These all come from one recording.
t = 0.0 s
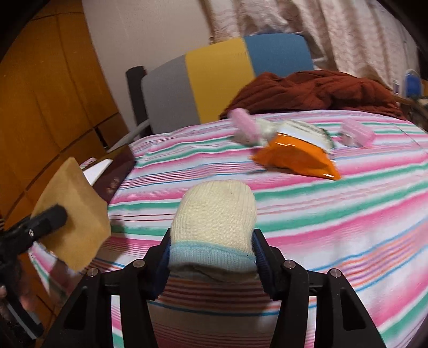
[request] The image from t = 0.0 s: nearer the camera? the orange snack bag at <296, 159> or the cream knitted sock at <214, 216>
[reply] the cream knitted sock
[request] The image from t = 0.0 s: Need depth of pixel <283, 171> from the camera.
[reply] 20.6 centimeters
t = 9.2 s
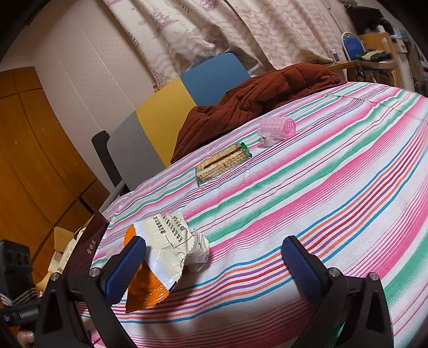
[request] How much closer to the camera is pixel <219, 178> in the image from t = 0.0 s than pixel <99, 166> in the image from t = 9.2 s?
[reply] 112.7 centimeters
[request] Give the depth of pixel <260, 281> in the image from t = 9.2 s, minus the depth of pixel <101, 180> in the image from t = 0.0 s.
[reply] -14.6 centimeters
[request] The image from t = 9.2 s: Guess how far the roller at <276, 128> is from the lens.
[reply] 24.3 centimeters
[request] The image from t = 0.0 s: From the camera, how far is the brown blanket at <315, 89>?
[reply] 31.5 centimeters
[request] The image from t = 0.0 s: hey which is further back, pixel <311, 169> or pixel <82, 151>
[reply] pixel <82, 151>
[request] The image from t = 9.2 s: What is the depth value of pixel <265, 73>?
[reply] 45.8 centimeters
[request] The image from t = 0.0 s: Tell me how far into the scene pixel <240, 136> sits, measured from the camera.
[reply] 29.4 centimeters
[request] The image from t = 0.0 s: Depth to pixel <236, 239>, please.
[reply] 9.2 centimeters
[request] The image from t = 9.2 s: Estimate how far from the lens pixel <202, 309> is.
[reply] 10.2 centimeters
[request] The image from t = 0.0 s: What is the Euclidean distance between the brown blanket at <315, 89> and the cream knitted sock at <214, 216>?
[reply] 44.1 centimeters
